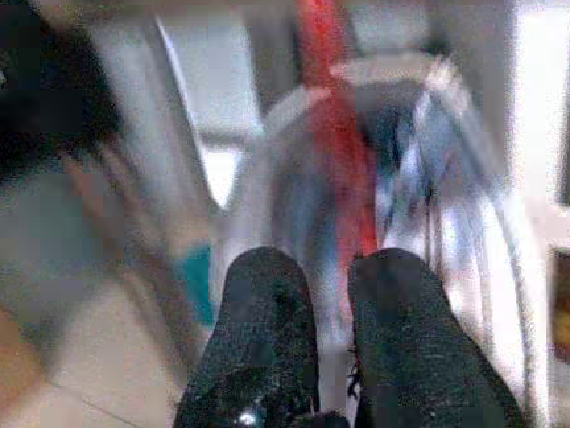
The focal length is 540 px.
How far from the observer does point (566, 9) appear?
548 mm

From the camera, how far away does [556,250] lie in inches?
28.31

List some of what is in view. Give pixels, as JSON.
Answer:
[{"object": "red hanger", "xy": [331, 119]}]

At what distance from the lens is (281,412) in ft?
0.205

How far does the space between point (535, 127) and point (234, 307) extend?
0.646m

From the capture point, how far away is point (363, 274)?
0.085m

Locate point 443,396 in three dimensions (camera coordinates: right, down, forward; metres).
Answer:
(0.018, 0.021, 0.059)

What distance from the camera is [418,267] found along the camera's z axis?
0.086 meters

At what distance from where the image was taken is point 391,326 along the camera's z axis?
0.070 m

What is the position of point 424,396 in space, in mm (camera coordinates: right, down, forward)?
(16, 21, 60)

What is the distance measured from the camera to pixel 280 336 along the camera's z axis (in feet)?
0.229

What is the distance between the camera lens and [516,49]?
594mm
